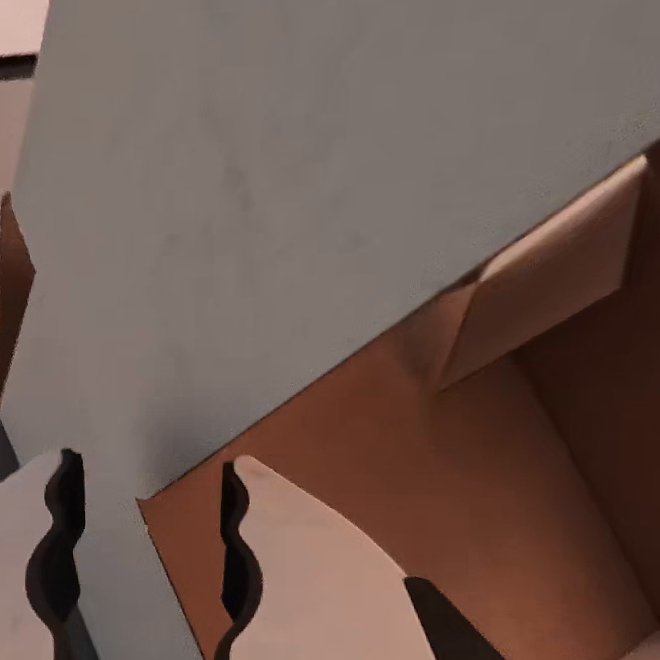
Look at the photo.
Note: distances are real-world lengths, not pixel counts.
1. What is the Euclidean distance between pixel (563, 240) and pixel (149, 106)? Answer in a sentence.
In the real scene, pixel (563, 240) and pixel (149, 106) are separated by 297mm, point to point.
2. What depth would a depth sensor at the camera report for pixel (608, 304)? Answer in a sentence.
Relative to the camera, pixel (608, 304) sits at a depth of 398mm.
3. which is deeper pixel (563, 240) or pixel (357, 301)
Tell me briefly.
For pixel (563, 240) versus pixel (357, 301), the deeper object is pixel (563, 240).
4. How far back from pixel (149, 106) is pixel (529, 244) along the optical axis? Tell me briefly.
With pixel (149, 106) set to zero depth, pixel (529, 244) sits at 282mm.
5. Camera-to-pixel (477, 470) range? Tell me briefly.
The distance between the lens and pixel (477, 470) is 378mm.
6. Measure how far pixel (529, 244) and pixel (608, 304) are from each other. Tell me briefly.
The distance separating pixel (529, 244) and pixel (608, 304) is roughly 50mm.
